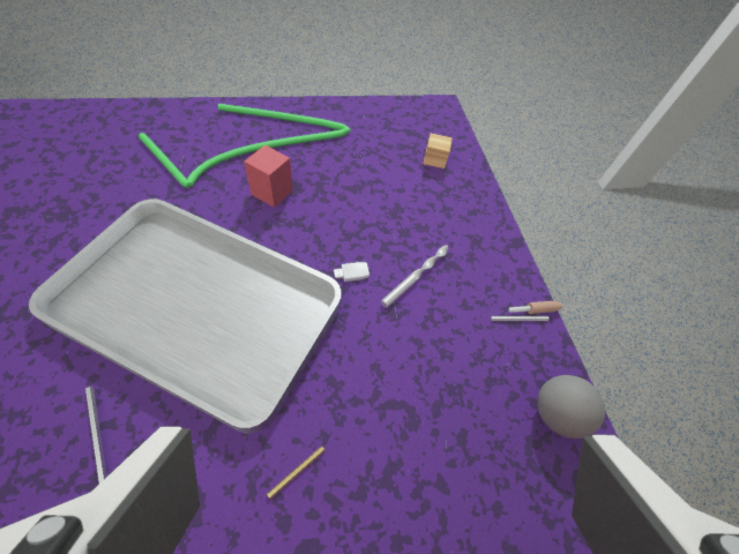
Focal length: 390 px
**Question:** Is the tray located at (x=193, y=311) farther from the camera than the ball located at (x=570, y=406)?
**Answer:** yes

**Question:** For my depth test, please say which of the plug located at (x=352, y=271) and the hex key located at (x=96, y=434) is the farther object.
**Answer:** plug

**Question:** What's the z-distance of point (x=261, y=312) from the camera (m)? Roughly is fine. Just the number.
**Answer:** 0.29

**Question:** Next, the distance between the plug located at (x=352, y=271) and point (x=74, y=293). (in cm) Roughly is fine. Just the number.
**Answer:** 21

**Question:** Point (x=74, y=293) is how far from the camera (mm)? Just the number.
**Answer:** 287

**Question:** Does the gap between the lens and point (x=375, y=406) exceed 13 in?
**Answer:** no

